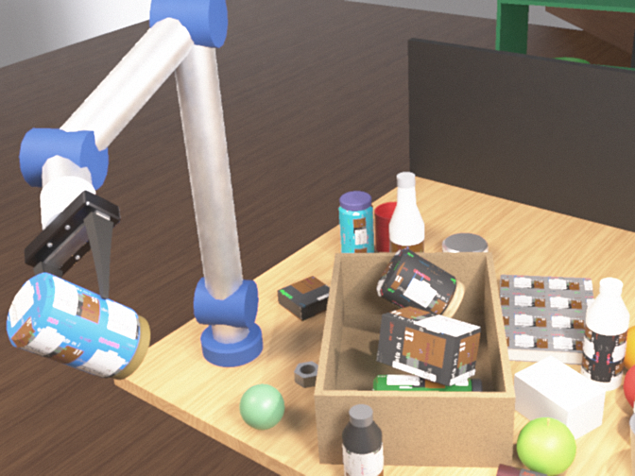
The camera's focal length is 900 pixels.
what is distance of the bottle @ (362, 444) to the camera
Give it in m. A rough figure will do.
1.1 m

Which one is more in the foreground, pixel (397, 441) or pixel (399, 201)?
Pixel (397, 441)

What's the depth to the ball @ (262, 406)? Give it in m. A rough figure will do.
1.3 m

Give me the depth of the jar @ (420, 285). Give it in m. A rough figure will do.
1.4 m

